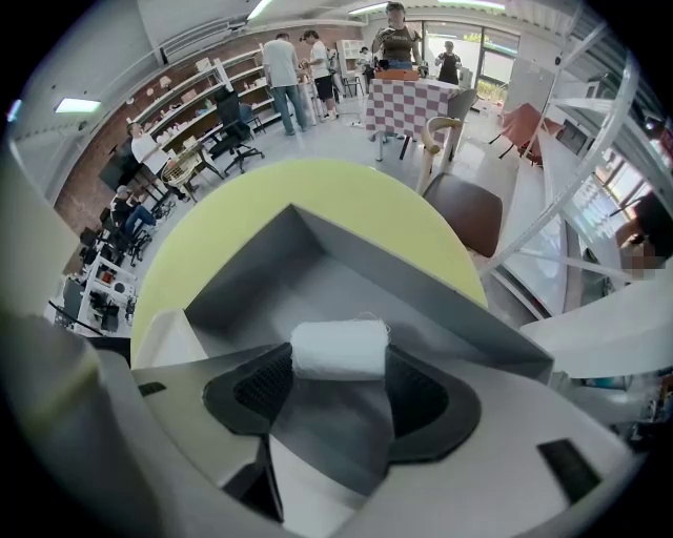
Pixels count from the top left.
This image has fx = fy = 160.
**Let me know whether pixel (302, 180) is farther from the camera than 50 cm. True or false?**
False

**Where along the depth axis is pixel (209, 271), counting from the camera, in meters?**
0.201

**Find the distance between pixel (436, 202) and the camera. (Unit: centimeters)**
57.1

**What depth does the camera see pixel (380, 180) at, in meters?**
0.222

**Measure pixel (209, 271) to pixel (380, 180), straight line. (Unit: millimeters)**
295

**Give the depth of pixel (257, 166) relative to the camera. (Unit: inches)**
75.6

